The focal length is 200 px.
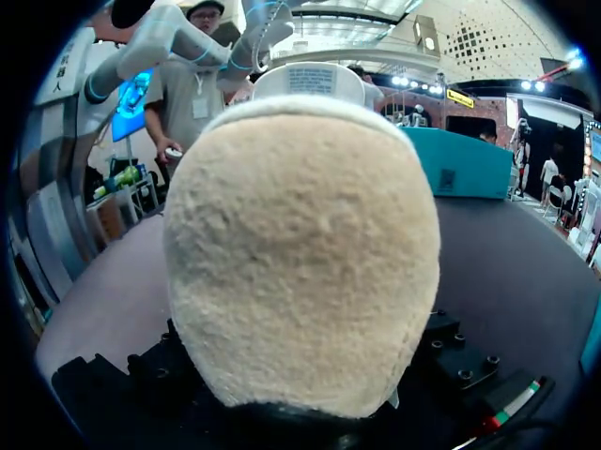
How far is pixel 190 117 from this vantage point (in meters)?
0.627

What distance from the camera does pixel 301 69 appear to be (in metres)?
0.094

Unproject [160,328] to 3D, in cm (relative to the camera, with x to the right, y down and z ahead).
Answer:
(-12.6, 8.0, 11.0)

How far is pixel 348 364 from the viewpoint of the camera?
4.5 centimetres

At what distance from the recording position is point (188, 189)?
4.2 cm

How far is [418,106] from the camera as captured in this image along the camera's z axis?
3.477m

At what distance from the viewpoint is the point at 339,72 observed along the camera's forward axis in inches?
3.76

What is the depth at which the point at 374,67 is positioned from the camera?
4.572 m

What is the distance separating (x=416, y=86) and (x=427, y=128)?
22.009 ft

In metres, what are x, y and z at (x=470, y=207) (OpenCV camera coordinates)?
(0.313, -0.046, 0.302)

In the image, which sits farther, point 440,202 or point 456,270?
point 440,202

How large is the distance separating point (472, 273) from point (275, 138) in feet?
0.707

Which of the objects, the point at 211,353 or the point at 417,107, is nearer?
the point at 211,353

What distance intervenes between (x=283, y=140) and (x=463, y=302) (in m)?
0.178

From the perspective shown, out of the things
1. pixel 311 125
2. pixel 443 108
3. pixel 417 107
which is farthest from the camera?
pixel 443 108

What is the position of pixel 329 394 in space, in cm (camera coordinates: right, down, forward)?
(0.4, 4.9, 4.4)

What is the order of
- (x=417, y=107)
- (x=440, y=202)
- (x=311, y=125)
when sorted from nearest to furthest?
(x=311, y=125), (x=440, y=202), (x=417, y=107)

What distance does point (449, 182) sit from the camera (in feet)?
1.103

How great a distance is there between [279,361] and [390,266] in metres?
0.038

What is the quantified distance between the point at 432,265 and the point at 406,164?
29mm

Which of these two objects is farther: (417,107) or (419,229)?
(417,107)

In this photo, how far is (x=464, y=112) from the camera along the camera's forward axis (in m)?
3.829
